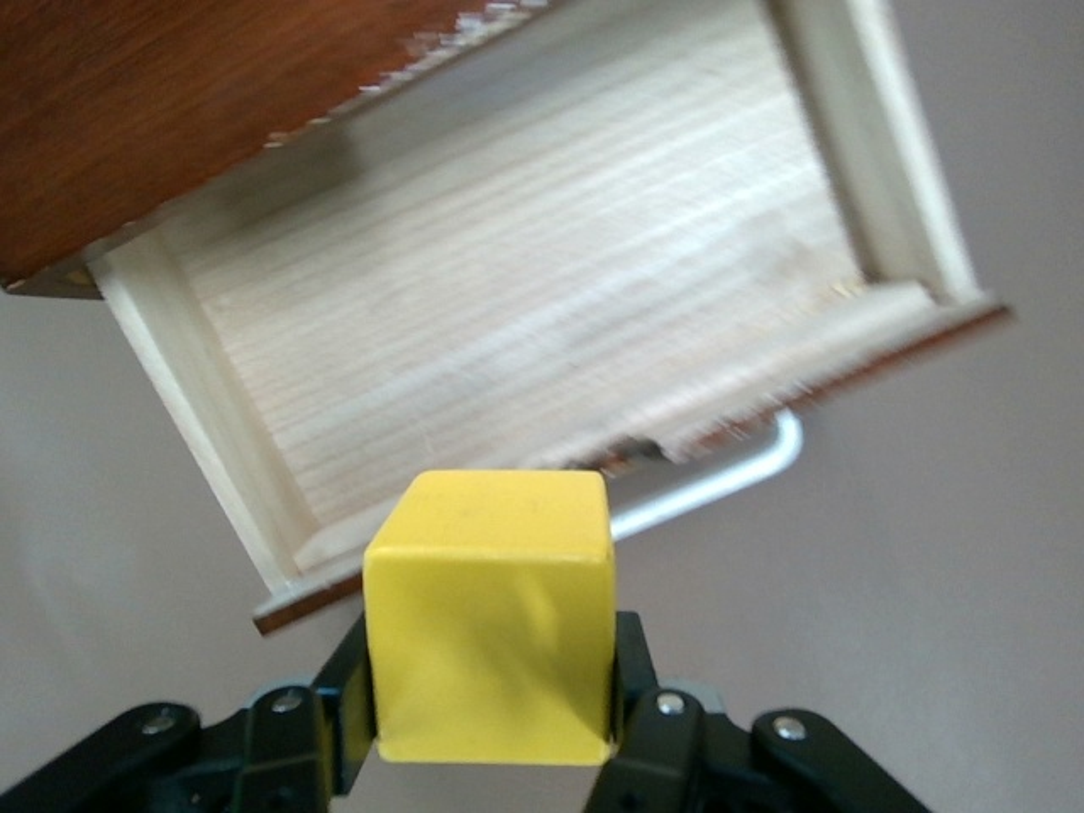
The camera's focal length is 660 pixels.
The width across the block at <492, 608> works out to 5.1 cm.
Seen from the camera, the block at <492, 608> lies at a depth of 13.3 cm.
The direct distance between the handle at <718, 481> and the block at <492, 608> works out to 18.1 cm.
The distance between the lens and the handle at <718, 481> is 29.1 cm.
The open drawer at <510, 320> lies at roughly 31.5 cm from the camera.
